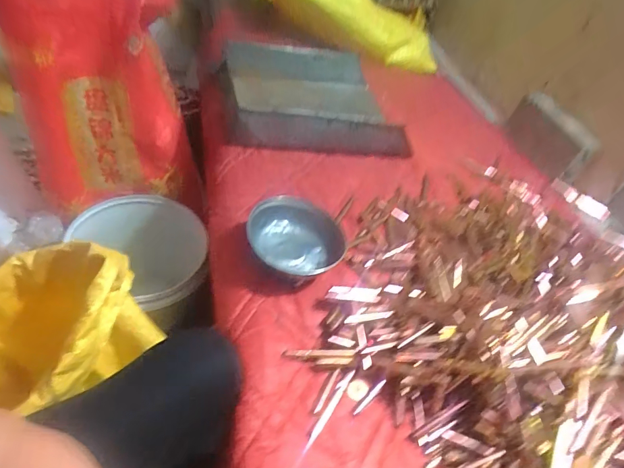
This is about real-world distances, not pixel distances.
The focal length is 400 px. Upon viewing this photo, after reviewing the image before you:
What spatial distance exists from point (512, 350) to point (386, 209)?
31.1cm

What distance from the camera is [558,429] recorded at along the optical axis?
0.438 metres

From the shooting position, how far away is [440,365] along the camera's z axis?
0.466m

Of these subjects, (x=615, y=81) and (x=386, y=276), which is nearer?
(x=386, y=276)

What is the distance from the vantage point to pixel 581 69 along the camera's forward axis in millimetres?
1089

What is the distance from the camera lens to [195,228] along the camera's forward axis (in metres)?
0.897

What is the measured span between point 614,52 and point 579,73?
0.082m

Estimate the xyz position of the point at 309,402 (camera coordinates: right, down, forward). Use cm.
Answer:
(-0.3, 19.2, 45.8)

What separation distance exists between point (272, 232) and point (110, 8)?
46.3 cm

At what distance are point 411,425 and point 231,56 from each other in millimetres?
871

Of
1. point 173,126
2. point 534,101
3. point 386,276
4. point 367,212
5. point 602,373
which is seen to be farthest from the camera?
point 173,126

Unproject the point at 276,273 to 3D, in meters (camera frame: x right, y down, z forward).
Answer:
(-0.050, 0.054, 0.546)

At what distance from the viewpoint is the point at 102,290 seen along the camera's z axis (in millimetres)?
473

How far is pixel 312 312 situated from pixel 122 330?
0.267m

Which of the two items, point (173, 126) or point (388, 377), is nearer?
point (388, 377)

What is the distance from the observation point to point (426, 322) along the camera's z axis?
0.522 meters

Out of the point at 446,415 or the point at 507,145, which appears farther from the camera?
the point at 507,145

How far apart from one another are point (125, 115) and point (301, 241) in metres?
0.485

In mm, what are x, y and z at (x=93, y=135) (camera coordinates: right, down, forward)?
(-433, -196, 775)

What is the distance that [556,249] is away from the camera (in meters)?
0.707

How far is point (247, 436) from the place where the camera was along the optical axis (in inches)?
16.35

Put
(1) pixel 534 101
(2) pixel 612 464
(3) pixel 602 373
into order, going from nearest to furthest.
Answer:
(2) pixel 612 464 < (3) pixel 602 373 < (1) pixel 534 101

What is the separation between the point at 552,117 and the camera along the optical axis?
39.06 inches
